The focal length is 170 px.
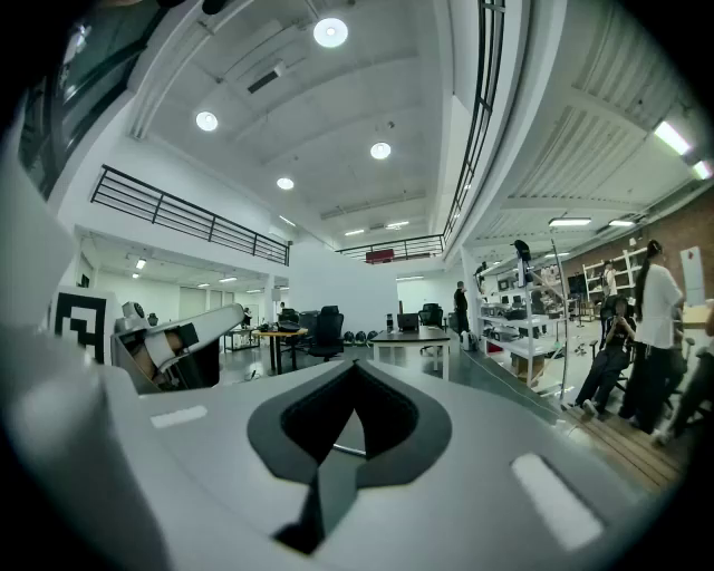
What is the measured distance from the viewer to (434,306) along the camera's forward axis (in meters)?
3.328

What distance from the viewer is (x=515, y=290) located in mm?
1581

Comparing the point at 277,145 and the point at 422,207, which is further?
the point at 422,207

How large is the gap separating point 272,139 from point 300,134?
33.46 inches

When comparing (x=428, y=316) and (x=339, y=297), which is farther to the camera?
(x=339, y=297)

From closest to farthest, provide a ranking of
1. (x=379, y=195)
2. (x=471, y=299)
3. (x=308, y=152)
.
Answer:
(x=471, y=299) → (x=308, y=152) → (x=379, y=195)

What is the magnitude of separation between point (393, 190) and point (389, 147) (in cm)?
316.8

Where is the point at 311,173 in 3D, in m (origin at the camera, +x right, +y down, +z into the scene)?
(-1.660, -3.852, 5.299)

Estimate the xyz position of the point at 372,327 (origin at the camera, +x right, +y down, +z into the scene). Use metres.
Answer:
(0.378, 1.282, 4.629)

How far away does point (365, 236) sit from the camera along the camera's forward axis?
9.626m

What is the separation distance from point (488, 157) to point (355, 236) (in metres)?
8.650

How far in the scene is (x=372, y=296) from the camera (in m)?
4.804

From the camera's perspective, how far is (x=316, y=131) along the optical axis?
3.701 m

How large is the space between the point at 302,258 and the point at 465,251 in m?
4.939

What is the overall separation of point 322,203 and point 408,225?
470.0cm

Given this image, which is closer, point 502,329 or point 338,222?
point 502,329

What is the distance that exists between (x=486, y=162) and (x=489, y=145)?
215mm

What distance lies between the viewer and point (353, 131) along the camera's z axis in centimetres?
379.0

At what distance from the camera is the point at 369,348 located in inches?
164.10

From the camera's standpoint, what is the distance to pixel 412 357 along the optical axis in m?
3.203

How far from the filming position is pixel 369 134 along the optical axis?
3.897 metres

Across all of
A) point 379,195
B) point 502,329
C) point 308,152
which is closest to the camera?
point 502,329

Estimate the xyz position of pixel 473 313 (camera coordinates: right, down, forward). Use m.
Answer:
(2.368, 0.666, 3.061)
